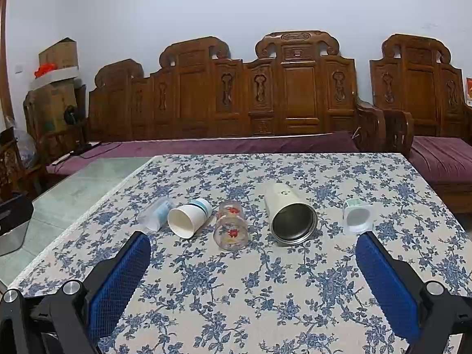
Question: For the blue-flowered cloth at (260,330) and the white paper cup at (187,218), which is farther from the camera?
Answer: white paper cup

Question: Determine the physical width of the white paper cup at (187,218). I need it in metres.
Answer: 0.060

